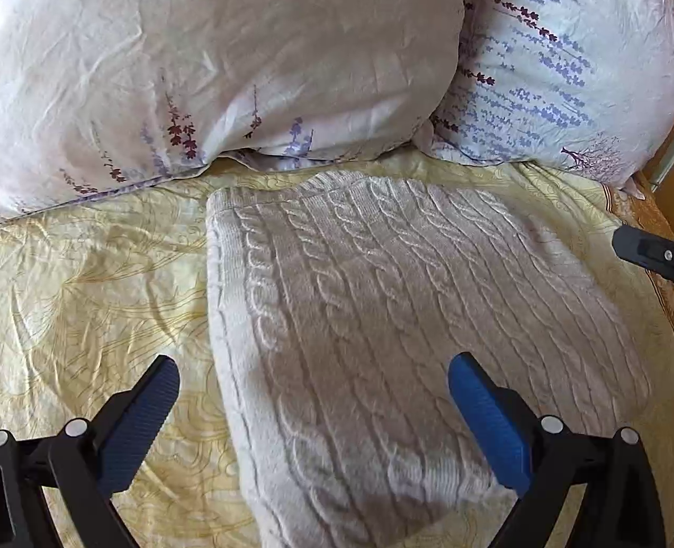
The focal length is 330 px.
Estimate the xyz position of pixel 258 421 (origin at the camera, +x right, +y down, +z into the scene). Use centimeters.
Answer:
(-2.8, 5.4, 10.6)

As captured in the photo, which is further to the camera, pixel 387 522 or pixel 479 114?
pixel 479 114

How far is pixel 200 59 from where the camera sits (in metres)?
0.141

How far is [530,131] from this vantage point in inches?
9.44

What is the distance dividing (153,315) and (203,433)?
7.9cm

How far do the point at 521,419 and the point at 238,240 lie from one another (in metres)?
0.146

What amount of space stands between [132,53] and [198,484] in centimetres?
23.0

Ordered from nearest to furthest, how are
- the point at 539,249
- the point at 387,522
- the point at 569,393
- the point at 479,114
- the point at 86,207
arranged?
1. the point at 387,522
2. the point at 569,393
3. the point at 539,249
4. the point at 86,207
5. the point at 479,114

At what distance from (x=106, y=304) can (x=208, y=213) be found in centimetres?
9.2

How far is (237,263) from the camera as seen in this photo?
15.1 centimetres

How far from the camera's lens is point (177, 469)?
0.128 metres

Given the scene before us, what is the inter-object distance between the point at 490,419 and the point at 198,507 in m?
0.140

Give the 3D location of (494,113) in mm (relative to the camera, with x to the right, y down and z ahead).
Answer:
(142, -140, 238)

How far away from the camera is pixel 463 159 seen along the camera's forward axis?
0.962 feet

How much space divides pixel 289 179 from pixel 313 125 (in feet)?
0.156

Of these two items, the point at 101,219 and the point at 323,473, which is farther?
the point at 101,219

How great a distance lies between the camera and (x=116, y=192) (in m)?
0.215

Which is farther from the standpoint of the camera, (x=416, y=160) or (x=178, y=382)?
(x=416, y=160)

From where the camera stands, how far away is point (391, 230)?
0.615ft

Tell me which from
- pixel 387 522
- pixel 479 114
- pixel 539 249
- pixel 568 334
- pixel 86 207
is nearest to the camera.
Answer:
pixel 387 522

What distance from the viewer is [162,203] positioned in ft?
0.732

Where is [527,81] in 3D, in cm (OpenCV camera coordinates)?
(16.5, -16.1, 20.5)

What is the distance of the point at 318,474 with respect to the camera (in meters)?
0.095
